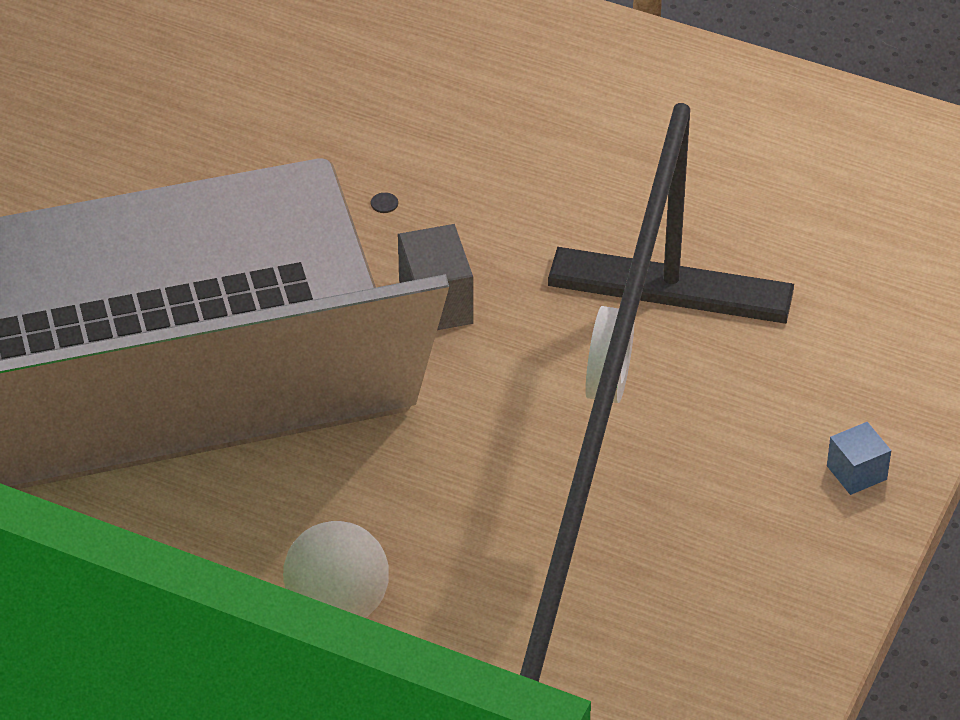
> The point at <617, 248> is how far from the camera?
About 6.8 feet
> For the log: distance between the cube at <858, 458> and the ball at <338, 567>?
About 1.1 feet
> Estimate the camera's range to the ball at <338, 567>.
About 5.9 feet
> What depth does the camera see the point at <8, 335> at?
About 6.6 feet
> Is the cube at <858, 458> out past 3 feet from the camera?
Yes
